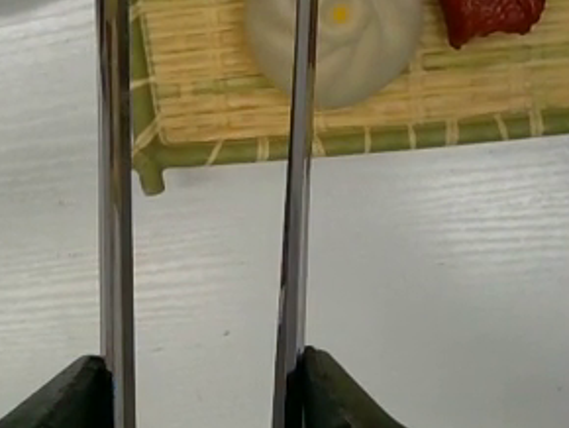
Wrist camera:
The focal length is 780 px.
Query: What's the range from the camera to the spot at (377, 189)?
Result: 12.0 inches
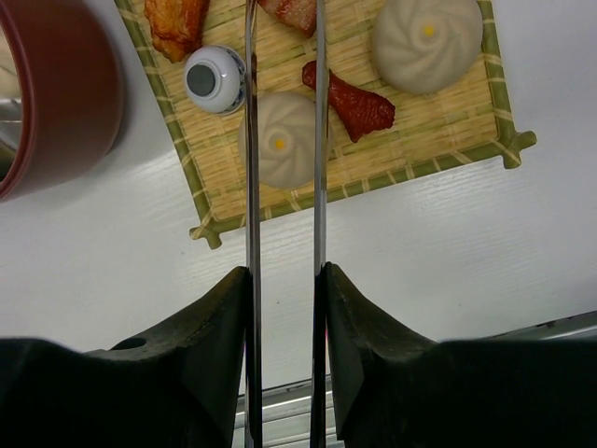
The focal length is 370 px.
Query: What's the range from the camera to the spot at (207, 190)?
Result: 10.1 inches
